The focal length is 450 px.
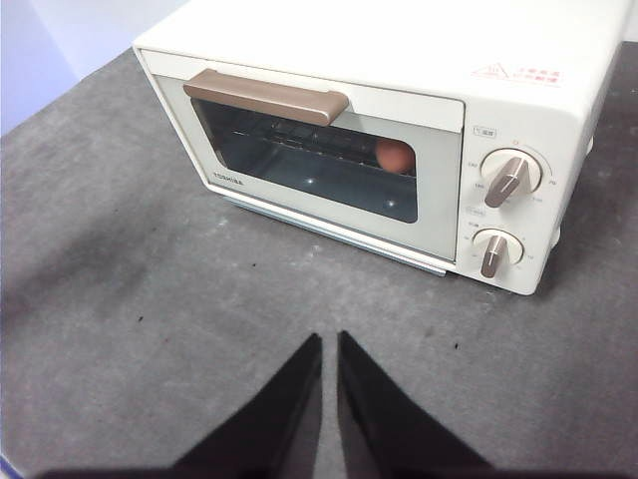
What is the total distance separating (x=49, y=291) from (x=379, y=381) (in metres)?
0.506

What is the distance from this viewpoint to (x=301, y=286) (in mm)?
439

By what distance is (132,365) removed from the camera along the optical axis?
41.3 centimetres

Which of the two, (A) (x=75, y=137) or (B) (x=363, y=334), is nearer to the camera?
(B) (x=363, y=334)

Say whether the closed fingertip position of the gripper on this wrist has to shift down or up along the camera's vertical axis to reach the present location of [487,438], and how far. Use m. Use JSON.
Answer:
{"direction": "down", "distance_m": 0.115}

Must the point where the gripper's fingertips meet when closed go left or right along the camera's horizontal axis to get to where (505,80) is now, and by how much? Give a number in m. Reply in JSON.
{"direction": "right", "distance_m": 0.101}

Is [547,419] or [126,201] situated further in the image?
[126,201]

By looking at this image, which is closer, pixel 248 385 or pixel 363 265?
pixel 248 385

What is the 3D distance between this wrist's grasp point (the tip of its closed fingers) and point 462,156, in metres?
0.212

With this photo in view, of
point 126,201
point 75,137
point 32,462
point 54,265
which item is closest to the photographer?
point 32,462

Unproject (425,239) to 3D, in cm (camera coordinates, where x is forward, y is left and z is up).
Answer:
(38.3, -8.4, -0.1)

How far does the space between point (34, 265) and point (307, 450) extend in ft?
1.769

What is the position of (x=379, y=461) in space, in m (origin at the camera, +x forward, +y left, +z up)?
(0.068, -0.008, -0.034)

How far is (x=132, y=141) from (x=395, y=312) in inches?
18.62

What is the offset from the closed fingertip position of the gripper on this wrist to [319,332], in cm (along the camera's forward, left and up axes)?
(28.0, 0.8, -5.5)

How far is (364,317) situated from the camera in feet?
1.331

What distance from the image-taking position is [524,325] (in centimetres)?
37.5

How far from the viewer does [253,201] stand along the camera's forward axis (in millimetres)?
492

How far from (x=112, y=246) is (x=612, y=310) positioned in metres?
0.505

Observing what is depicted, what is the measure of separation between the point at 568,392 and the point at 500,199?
0.547 feet

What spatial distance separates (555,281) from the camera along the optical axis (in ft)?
1.302

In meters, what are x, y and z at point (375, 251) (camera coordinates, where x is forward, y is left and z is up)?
(0.439, -0.047, -0.013)

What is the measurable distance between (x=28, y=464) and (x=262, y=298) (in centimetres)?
23.4

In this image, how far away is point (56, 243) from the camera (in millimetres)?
537

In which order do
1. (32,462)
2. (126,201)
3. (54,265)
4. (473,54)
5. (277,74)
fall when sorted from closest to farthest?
(473,54) < (277,74) < (32,462) < (54,265) < (126,201)

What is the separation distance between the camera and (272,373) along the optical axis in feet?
1.264

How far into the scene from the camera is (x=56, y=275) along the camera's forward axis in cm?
50.2
